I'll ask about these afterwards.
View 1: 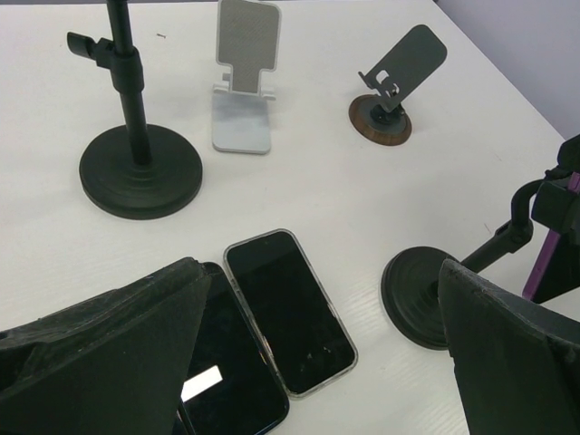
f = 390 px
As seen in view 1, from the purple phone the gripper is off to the left.
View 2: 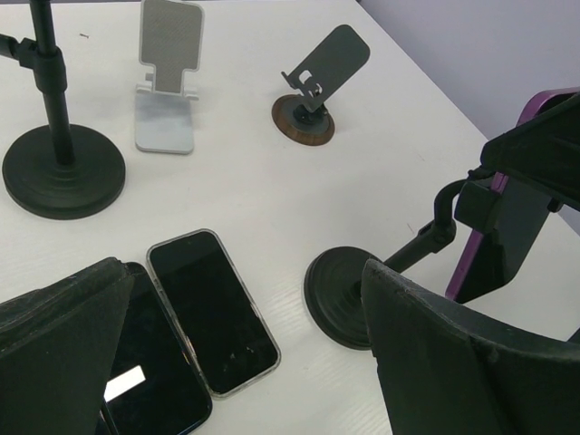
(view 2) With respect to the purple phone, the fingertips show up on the left side of the frame.
